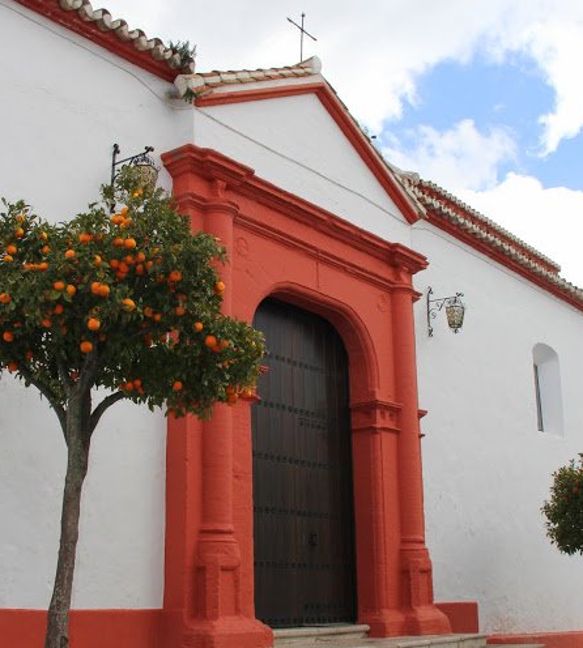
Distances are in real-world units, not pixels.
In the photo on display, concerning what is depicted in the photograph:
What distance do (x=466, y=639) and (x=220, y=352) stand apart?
4930 mm

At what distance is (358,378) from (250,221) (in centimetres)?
212

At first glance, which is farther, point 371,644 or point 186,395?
point 371,644

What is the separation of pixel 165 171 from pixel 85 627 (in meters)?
3.62

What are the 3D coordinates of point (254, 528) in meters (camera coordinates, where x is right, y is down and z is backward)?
(-0.32, 1.74, -8.77)

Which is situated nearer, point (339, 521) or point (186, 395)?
point (186, 395)

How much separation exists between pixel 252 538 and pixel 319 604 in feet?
4.48

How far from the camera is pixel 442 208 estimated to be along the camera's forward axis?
12.3 m

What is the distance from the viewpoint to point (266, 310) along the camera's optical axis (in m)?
9.43

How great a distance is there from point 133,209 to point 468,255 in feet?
25.5

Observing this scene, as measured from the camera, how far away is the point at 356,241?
10093mm

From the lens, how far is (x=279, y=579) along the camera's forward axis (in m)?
8.94

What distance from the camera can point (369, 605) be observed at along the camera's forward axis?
9.56 m

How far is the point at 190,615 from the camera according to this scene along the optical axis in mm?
7569

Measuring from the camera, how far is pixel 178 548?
25.2ft

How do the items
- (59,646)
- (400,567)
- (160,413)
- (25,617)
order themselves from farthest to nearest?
(400,567) > (160,413) > (25,617) > (59,646)

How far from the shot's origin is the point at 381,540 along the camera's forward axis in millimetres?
9604

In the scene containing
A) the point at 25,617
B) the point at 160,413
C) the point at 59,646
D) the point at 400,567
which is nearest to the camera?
the point at 59,646

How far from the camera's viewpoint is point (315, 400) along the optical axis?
32.1 feet

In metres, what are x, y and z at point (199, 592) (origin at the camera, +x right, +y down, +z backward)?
(-0.68, 1.99, -7.61)

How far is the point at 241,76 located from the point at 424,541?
476 cm

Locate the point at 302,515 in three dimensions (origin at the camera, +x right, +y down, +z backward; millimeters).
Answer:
(101, 1744, -9362)

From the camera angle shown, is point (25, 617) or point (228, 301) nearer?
point (25, 617)
